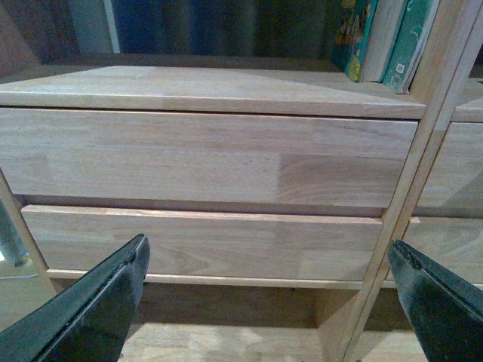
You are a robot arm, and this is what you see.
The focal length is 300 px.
1. If this photo were rotated a quarter turn anticlockwise, which part would the teal book end up in, bottom or top? Return JSON.
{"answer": "top"}
2. A curtain drawn across the picture starting from the left side would cover which first, the teal book or the drawer fronts? Return JSON.
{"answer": "the drawer fronts"}
3. Cutting away the image from the top down, is the teal book gone before the drawer fronts? Return JSON.
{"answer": "yes"}
4. Seen from the wrist camera, if the gripper carried a box over to the drawer fronts, which way would the gripper move, left or right? Return JSON.
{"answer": "left"}
5. Sorting by position in the frame with the highest in the image listed first, which of the teal book or the drawer fronts comes first? Return JSON.
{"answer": "the teal book"}
